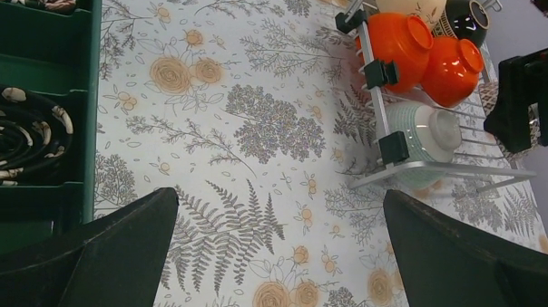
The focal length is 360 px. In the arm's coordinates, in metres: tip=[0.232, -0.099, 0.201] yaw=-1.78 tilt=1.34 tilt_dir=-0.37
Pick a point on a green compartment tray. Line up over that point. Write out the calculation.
Green compartment tray: pixel (49, 53)
Where the gripper would land: (154, 251)
Offset right in the image ≈ -0.108 m
Offset up in the image ≈ 0.137 m
Image right, in the arm's axes = (cos(yaw), sin(yaw)) = (cos(-1.78), sin(-1.78)) = (-0.208, -0.978)
Image up, in the arm's axes = (-sin(yaw), cos(yaw)) = (0.978, -0.208)
Move = offset right · image right + offset up · image up = -0.108 · (-0.208, -0.978) + 0.137 · (0.978, -0.208) = (0.156, 0.077) m
Goal = tip + move = (0.232, -0.099) + (0.156, 0.077) = (0.388, -0.022) m
Distance to move = √(0.156² + 0.077²) = 0.174 m
Lined up before moving (within 0.02 m)? 0.174 ≥ 0.02, so no
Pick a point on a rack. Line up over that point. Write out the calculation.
Rack: pixel (351, 20)
Where the gripper would land: (154, 251)
Offset right in the image ≈ 0.175 m
Offset up in the image ≈ 0.283 m
Image right, in the arm's axes = (cos(yaw), sin(yaw)) = (cos(-1.78), sin(-1.78)) = (-0.208, -0.978)
Image up, in the arm's axes = (-sin(yaw), cos(yaw)) = (0.978, -0.208)
Move = offset right · image right + offset up · image up = 0.175 · (-0.208, -0.978) + 0.283 · (0.978, -0.208) = (0.240, -0.230) m
Goal = tip + move = (0.232, -0.099) + (0.240, -0.230) = (0.472, -0.329) m
Distance to move = √(0.240² + (-0.230)²) = 0.332 m
Lined up before moving (within 0.02 m)? 0.332 ≥ 0.02, so no
